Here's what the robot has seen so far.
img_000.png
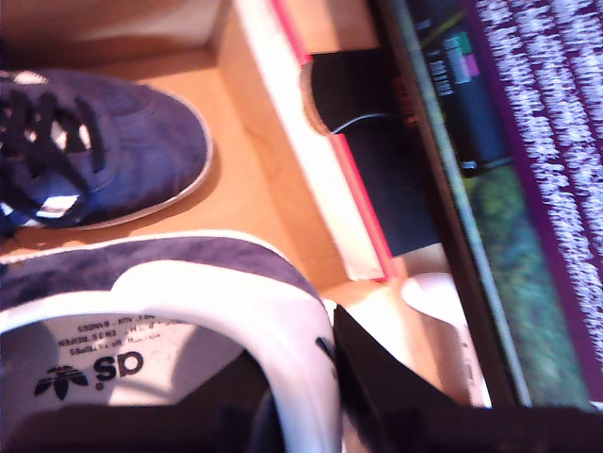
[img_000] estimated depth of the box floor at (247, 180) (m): 0.329
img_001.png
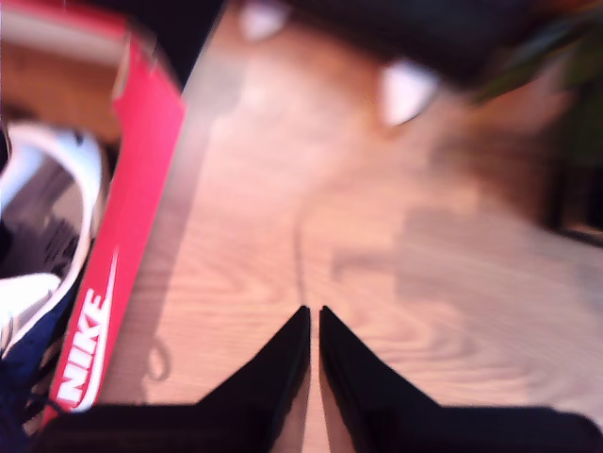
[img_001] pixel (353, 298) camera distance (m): 0.322
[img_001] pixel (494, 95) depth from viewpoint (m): 0.333
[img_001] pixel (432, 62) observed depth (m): 0.323
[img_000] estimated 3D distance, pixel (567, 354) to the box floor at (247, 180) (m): 0.232
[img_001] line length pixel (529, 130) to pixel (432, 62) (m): 0.096
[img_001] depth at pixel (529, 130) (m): 0.339
